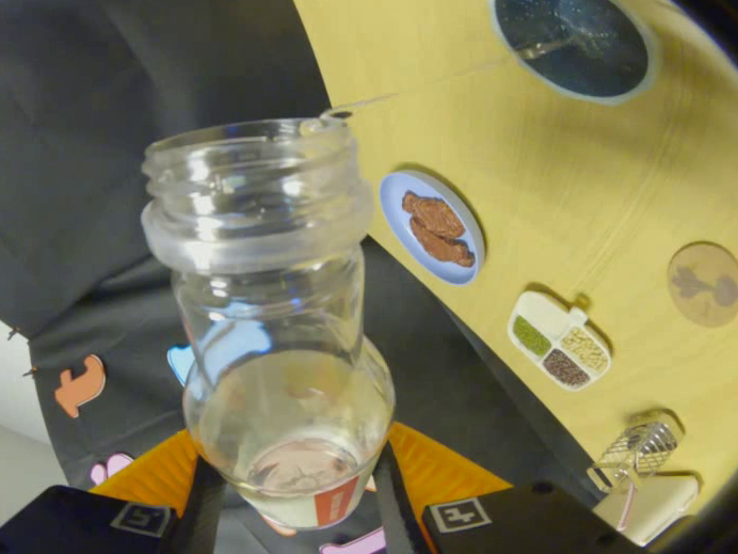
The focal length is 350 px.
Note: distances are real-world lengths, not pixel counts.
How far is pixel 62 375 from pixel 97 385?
6.80 inches

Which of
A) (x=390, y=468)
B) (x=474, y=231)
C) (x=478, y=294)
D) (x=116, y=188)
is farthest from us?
(x=116, y=188)

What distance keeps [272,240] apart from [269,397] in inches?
1.93

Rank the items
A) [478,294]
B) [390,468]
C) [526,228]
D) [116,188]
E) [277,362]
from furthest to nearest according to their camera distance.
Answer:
[116,188] > [478,294] > [526,228] > [390,468] > [277,362]

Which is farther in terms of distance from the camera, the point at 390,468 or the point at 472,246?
the point at 472,246

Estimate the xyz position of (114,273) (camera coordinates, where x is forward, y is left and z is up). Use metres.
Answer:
(0.808, 0.719, 0.016)

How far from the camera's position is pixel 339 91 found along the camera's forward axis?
45.9 centimetres

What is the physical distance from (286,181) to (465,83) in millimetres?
310

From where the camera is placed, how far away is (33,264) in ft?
2.01

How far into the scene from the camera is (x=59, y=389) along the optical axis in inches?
26.57

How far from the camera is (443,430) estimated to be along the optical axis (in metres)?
0.64

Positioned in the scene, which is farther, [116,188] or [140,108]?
[116,188]

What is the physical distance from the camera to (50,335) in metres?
0.75

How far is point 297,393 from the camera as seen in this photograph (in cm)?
8.5

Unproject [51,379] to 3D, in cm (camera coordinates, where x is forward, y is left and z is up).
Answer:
(68.9, 94.4, -36.1)

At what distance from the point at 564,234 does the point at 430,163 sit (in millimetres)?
197

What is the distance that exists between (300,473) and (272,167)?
0.09m

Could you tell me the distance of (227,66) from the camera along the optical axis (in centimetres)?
57.0

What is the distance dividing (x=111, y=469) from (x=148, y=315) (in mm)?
503

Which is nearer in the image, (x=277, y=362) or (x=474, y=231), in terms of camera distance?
(x=277, y=362)

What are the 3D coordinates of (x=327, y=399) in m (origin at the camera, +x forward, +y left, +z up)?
(0.089, 0.010, -0.038)

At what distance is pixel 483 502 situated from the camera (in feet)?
0.24

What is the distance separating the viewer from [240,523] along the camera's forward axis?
0.54 metres
